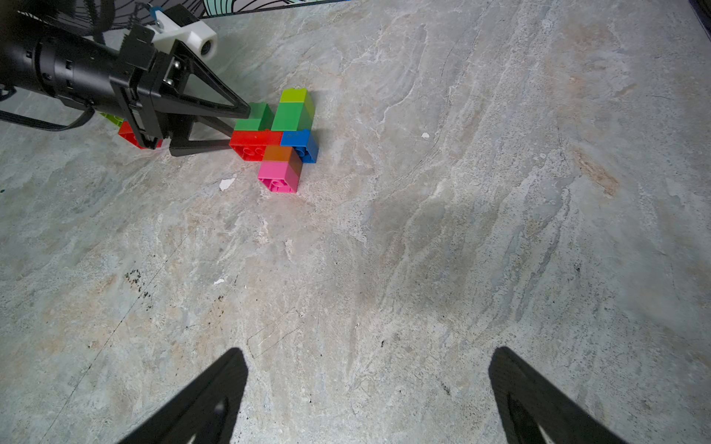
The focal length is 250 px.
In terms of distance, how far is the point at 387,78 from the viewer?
0.34 m

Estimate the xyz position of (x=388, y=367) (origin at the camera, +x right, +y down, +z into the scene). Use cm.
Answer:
(2.3, 12.1, 21.8)

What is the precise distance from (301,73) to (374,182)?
0.20 metres

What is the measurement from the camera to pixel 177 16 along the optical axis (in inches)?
11.06

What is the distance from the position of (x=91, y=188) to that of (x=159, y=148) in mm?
102

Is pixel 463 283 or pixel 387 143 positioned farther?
pixel 387 143

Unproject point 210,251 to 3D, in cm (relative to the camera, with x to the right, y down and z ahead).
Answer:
(-17.1, 3.3, 28.2)

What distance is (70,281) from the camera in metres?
0.29

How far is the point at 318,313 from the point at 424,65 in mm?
320

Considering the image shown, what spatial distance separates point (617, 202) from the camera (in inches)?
9.45

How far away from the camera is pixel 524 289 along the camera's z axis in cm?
22.5

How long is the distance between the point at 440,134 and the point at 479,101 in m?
0.06

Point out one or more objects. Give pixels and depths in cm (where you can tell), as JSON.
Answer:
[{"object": "loose red brick", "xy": [129, 136]}, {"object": "lime brick", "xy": [294, 95], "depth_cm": 30.6}]

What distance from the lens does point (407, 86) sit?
1.076 feet

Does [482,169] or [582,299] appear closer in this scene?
[582,299]

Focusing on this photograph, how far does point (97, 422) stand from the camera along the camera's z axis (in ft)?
0.77

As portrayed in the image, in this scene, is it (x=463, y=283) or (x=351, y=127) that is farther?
(x=351, y=127)

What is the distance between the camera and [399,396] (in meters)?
0.21
